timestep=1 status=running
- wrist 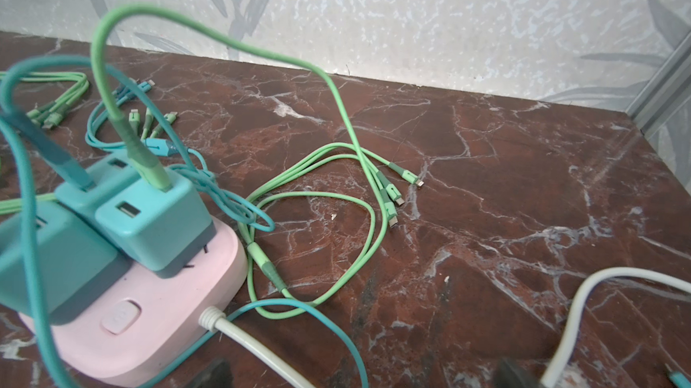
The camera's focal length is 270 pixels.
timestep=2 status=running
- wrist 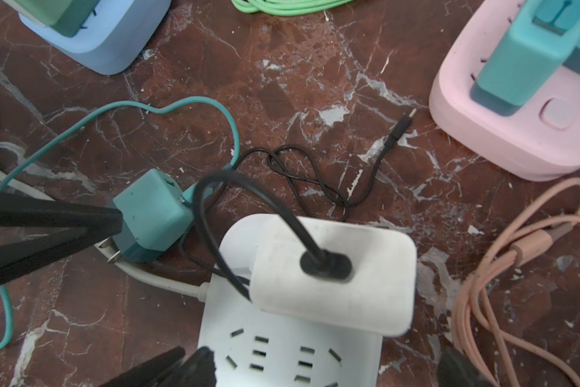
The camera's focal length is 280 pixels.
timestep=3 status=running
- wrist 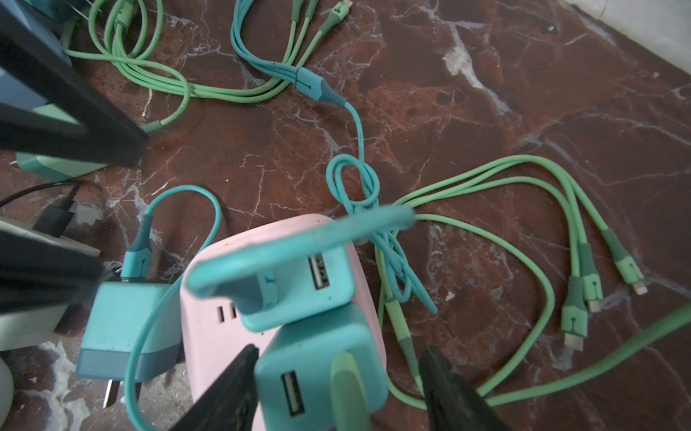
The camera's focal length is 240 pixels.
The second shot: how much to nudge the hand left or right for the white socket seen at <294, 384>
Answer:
1.4 cm left.
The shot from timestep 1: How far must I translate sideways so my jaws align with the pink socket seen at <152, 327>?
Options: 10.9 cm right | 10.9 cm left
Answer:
10.9 cm left
